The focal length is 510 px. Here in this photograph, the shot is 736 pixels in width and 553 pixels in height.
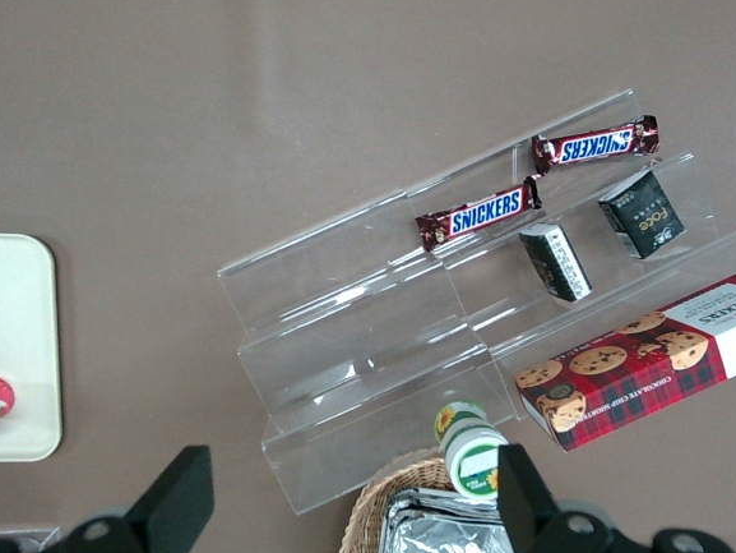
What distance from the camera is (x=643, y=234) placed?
1.542 ft

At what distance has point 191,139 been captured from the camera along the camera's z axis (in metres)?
0.561

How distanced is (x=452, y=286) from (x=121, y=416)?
0.404 meters

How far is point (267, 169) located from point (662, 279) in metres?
0.461

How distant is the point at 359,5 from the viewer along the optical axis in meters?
0.547

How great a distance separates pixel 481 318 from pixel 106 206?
43.8 cm

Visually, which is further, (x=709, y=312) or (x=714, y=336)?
(x=709, y=312)

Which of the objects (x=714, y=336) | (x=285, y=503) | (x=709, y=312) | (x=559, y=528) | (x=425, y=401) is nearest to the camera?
(x=559, y=528)

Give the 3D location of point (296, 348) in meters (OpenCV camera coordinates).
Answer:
(-0.081, 0.082, 0.583)

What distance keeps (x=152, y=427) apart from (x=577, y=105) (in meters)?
0.609

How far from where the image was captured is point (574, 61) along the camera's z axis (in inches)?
22.00

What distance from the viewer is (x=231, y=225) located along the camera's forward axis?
0.571m

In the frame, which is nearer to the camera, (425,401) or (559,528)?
(559,528)

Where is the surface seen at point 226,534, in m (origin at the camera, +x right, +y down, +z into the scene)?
(-0.169, 0.309, 0.619)

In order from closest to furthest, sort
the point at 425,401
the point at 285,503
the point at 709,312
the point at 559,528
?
1. the point at 559,528
2. the point at 709,312
3. the point at 425,401
4. the point at 285,503

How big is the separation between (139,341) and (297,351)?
0.177 m

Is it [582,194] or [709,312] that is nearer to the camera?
[709,312]

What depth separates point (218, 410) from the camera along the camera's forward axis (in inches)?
23.63

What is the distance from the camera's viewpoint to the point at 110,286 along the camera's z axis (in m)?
0.579

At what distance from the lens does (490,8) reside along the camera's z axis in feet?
1.802

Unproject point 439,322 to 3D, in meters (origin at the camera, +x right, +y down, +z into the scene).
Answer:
(0.082, 0.052, 0.576)

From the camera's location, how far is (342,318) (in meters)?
0.582

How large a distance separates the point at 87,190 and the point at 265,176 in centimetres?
19.1
